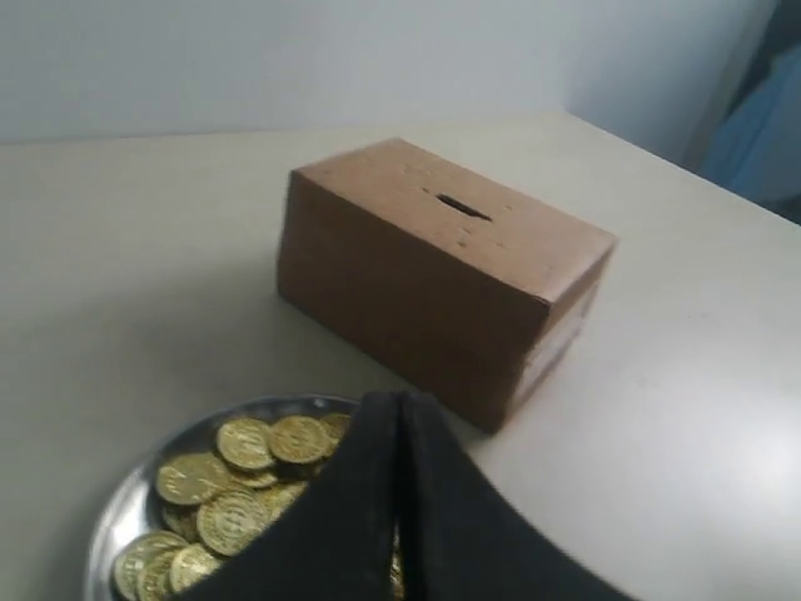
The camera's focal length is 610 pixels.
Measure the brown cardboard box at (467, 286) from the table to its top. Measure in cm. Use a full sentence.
The brown cardboard box at (467, 286) rises 10.7 cm from the table.

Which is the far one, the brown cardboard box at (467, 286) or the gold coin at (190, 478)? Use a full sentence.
Comparing the gold coin at (190, 478) and the brown cardboard box at (467, 286), the more distant object is the brown cardboard box.

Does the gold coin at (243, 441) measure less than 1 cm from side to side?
no

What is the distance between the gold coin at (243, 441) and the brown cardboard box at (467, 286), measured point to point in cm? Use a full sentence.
From the gold coin at (243, 441) to the brown cardboard box at (467, 286) it is 15.5 cm.

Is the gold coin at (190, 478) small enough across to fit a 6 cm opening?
yes

